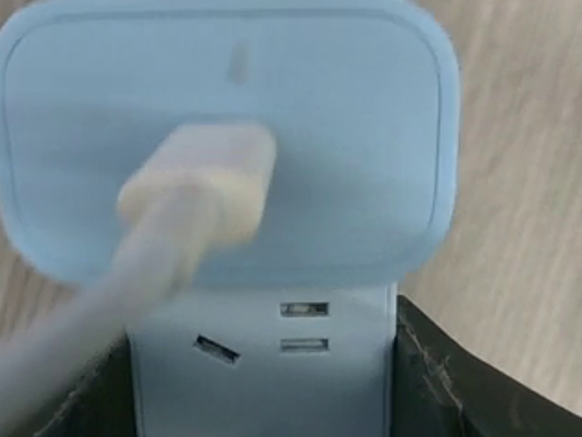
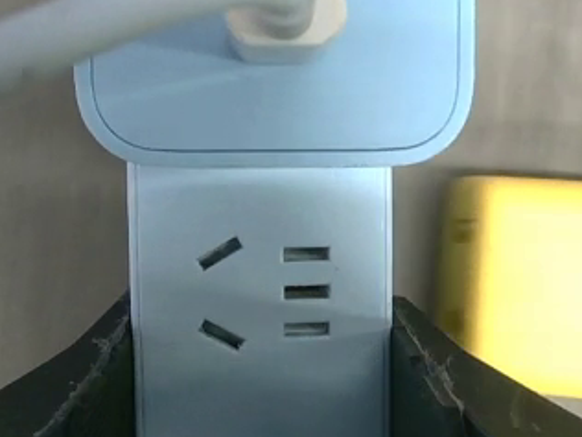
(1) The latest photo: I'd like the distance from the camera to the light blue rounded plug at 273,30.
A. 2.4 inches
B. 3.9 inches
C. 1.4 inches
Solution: B
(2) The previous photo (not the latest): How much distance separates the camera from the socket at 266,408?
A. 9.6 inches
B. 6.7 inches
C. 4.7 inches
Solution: C
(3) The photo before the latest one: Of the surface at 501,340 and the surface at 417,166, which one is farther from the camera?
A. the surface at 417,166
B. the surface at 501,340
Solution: B
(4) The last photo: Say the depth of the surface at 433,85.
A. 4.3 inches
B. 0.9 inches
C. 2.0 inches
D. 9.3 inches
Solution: A
